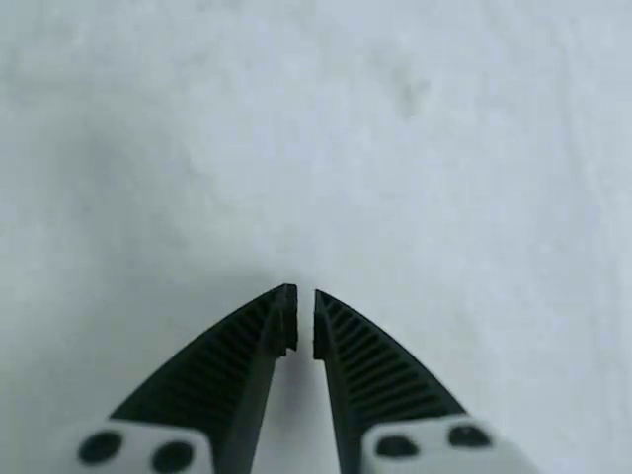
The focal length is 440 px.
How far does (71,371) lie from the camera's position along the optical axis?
0.140 meters

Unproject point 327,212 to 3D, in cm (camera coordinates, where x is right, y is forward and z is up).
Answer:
(0.1, 13.9, 0.8)

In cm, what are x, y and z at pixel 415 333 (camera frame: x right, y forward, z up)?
(2.7, 13.3, -2.9)

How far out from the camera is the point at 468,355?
13.1 cm

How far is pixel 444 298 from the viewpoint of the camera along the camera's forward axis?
0.436ft

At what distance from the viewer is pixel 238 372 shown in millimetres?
94

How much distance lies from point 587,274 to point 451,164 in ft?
0.165

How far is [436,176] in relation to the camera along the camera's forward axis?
13.7 cm

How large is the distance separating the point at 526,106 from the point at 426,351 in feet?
0.264

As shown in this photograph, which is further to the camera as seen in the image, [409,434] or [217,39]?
[217,39]

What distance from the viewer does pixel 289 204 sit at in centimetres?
14.0

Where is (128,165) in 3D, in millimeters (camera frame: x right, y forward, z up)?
(-64, 146, 24)

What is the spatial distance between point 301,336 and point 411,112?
0.254 ft

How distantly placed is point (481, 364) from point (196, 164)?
0.107 metres

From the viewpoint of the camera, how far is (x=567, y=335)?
0.129 metres

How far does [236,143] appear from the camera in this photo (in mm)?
144

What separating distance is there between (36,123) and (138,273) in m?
0.063

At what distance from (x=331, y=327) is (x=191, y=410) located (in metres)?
0.039

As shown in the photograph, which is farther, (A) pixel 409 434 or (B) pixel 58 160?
(B) pixel 58 160

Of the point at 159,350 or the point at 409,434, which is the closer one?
the point at 409,434

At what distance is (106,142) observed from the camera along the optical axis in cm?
14.8
